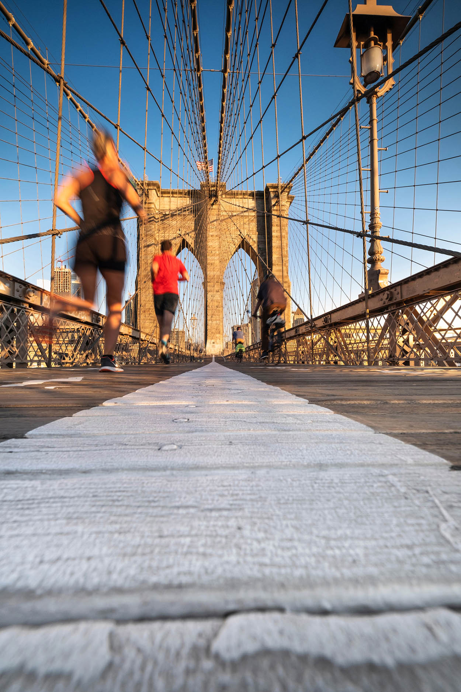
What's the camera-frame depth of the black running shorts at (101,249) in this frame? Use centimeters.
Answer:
The depth is 356.0cm.
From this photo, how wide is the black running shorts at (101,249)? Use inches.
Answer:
13.1in
